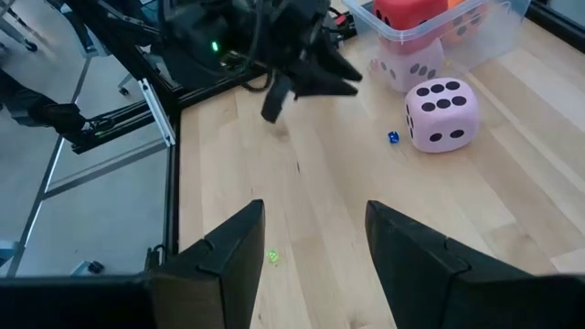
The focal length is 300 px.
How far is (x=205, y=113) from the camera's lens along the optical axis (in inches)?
26.61

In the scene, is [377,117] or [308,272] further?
[377,117]

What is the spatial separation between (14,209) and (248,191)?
2.510m

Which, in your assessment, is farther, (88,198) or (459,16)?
(88,198)

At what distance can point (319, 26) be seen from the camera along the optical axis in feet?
1.107

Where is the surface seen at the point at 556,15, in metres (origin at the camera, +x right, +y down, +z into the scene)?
(0.445, -0.245, 0.494)

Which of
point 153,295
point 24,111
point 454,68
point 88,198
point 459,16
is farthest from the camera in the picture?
point 88,198

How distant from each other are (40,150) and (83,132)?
7.851 ft

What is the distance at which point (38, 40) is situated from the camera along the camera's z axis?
4.122 meters

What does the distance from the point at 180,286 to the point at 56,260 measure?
2.207 metres

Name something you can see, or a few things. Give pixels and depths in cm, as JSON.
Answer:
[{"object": "tiny blue die", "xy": [392, 137], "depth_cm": 47.2}]

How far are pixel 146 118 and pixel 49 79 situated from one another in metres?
3.490

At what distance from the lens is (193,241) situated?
19.28 inches

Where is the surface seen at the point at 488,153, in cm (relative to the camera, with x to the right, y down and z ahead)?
(27.9, -1.3, 41.5)

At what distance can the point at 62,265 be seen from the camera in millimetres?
1667

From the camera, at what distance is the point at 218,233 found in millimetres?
77

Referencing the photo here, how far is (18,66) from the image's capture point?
379.5 cm

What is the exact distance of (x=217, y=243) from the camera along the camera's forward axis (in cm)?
7.1
